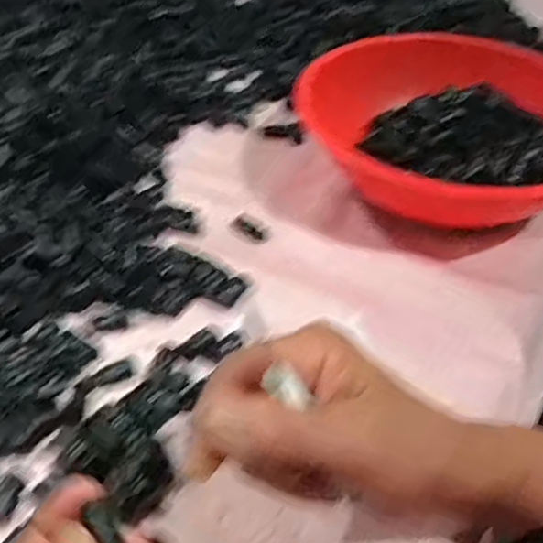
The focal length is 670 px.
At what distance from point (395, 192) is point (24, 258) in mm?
254

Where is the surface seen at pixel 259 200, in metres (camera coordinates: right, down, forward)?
(-0.009, -0.057, 0.541)

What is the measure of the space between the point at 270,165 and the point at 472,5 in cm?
31.6

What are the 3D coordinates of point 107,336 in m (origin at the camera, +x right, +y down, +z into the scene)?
(-0.104, 0.041, 0.431)

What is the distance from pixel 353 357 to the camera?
282 mm

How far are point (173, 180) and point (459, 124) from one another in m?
0.24

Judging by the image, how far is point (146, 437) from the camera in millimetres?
370

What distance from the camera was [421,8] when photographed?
695 millimetres

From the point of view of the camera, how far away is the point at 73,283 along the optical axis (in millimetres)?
444

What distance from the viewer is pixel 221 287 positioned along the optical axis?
454mm

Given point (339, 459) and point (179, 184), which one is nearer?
point (339, 459)

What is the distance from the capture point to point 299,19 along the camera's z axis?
70.9 cm

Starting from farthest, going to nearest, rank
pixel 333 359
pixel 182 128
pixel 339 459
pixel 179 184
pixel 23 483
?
pixel 182 128
pixel 179 184
pixel 23 483
pixel 333 359
pixel 339 459

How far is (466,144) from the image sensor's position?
1.722ft

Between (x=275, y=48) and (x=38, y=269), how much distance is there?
380 mm

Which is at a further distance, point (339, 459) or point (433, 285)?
point (433, 285)

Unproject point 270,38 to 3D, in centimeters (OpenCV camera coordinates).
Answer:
(-0.1, -24.6, 70.8)

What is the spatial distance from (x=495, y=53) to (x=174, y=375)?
41.1 centimetres

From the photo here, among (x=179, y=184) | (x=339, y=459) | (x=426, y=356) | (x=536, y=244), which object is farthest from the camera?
(x=179, y=184)

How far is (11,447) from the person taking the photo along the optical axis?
36.5cm

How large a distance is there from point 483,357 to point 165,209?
0.843 ft

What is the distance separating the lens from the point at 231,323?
44.0cm

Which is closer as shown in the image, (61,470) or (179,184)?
(61,470)
